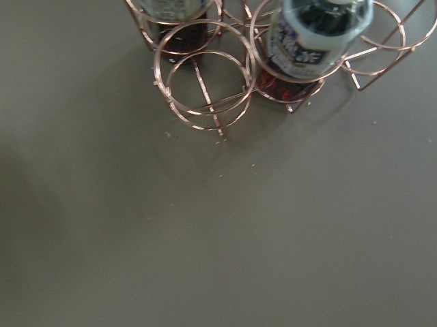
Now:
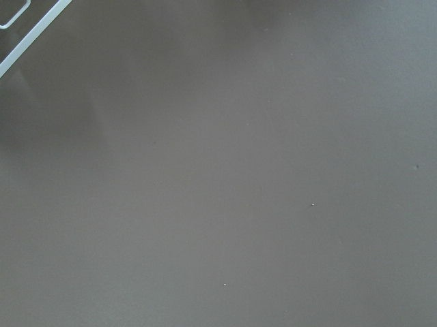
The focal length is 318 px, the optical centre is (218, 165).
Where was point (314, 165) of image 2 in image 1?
out of view
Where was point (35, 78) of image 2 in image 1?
out of view
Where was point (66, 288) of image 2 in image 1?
out of view
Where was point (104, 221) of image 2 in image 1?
out of view
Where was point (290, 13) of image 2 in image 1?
[171, 205]
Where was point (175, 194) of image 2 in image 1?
out of view
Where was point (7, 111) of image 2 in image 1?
out of view
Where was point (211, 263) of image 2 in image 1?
out of view
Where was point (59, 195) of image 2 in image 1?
out of view
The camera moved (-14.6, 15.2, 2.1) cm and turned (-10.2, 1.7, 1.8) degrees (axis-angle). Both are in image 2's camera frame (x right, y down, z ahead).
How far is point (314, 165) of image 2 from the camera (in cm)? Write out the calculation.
In image 1: out of view, so can't triangulate
Estimated depth ≈ 36.5 cm
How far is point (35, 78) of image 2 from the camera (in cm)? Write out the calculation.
In image 1: out of view, so can't triangulate
Estimated depth ≈ 35.1 cm
